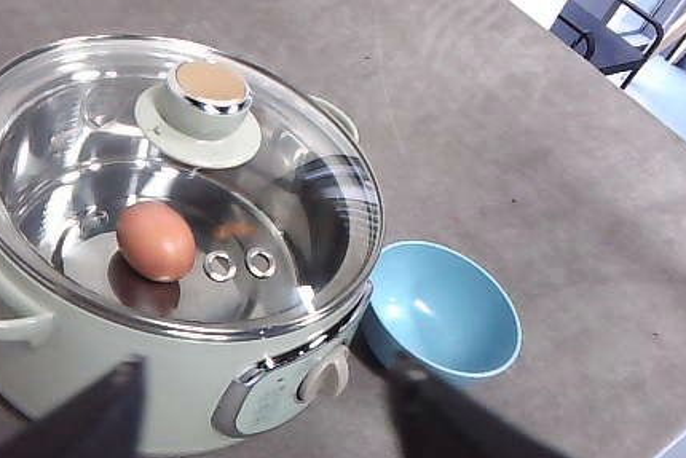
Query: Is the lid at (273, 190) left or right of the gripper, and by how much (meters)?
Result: Right: 0.004m.
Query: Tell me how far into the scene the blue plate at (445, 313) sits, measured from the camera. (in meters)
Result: 0.559m.
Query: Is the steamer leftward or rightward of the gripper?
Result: Left.
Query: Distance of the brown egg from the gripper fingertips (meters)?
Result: 0.321m.
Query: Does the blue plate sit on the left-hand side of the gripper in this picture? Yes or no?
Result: No.
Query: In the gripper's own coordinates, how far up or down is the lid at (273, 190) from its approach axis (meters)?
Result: Down: 0.083m.
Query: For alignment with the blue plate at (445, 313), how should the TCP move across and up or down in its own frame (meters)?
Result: Right: 0.137m / down: 0.184m.
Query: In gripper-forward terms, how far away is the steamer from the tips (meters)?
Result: 0.191m.
